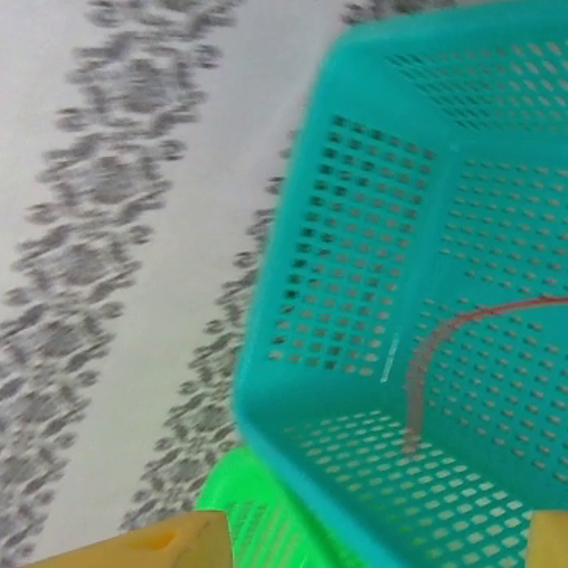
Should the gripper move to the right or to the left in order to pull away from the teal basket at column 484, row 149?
Left.
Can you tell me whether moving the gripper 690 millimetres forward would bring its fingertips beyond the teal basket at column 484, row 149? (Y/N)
Y.
